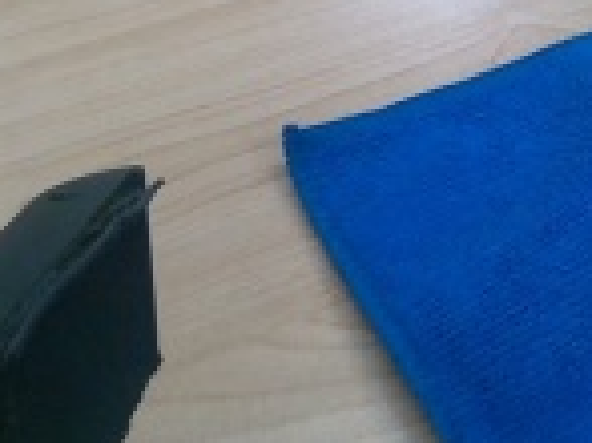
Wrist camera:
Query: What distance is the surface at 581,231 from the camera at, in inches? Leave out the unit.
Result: 7.8
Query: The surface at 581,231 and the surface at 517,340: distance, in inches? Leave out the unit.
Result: 1.3
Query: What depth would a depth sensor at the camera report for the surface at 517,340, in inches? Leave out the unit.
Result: 7.2
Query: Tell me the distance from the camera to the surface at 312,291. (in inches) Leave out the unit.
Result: 7.6
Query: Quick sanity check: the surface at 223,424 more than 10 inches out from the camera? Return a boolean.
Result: False
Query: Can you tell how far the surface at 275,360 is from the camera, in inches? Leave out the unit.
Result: 7.2
